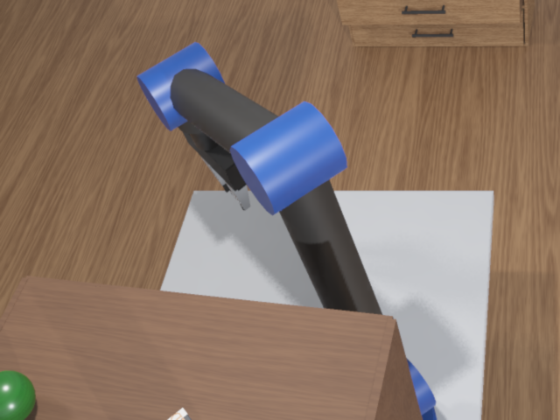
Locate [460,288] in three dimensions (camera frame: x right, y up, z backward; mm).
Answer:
(315, -137, -1416)

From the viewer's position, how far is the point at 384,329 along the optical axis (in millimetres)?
821

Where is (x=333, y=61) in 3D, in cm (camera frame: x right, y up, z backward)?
(19.0, 52.4, -286.9)

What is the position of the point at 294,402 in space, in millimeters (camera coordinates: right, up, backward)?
(14, -188, -795)

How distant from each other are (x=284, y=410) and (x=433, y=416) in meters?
0.524

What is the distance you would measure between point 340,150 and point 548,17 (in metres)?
2.116

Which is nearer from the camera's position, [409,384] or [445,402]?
[409,384]

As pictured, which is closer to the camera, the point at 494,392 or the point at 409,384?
the point at 409,384

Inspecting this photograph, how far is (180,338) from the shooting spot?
876 mm

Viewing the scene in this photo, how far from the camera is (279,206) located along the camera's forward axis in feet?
2.911

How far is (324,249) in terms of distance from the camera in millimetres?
960

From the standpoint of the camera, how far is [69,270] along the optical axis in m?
2.556

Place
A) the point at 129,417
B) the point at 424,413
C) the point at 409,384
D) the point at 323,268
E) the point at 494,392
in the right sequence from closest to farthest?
the point at 129,417
the point at 409,384
the point at 323,268
the point at 424,413
the point at 494,392

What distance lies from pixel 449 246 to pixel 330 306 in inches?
19.97

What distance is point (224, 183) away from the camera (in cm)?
143.5

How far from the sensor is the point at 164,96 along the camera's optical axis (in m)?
1.124

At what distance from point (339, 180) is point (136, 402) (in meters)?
1.731

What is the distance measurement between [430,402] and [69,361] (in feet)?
1.798

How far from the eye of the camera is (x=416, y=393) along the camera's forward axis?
117.2 centimetres

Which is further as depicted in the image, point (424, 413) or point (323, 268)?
point (424, 413)

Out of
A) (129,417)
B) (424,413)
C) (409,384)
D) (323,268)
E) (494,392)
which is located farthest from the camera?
(494,392)

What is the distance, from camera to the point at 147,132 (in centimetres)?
287.7

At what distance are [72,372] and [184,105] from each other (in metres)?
0.387
